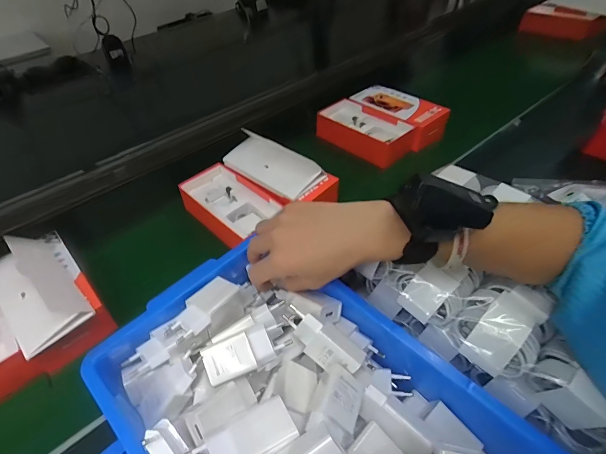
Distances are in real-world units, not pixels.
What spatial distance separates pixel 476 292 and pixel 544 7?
1.108m

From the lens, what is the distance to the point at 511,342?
329 mm

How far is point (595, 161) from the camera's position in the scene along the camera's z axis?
663 mm

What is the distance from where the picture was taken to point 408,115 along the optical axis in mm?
688

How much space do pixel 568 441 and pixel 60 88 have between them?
128.6cm

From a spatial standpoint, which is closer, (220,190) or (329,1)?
(220,190)

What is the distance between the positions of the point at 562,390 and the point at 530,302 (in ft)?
0.252

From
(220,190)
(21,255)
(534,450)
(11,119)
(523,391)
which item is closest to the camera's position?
(534,450)

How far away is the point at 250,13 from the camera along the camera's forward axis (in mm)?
1346

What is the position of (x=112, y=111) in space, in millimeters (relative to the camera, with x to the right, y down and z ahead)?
(-593, -359, 1024)

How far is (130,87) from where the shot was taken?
3.382 ft

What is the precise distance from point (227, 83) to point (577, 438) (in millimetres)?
1011

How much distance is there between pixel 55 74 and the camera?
96.7 centimetres

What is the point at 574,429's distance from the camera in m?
0.320

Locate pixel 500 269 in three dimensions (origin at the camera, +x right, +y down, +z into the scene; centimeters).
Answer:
(19.6, 4.3, 37.6)

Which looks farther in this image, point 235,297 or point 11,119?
point 11,119

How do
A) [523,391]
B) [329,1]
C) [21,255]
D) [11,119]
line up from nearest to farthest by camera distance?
[523,391] → [21,255] → [11,119] → [329,1]

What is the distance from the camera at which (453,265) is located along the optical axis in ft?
1.104

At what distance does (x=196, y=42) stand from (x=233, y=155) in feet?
1.854

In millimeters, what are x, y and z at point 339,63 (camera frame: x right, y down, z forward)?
(138, -654, 1423)

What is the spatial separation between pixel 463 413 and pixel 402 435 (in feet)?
0.205

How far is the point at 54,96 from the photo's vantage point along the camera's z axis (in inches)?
37.81

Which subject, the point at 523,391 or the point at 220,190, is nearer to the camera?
the point at 523,391
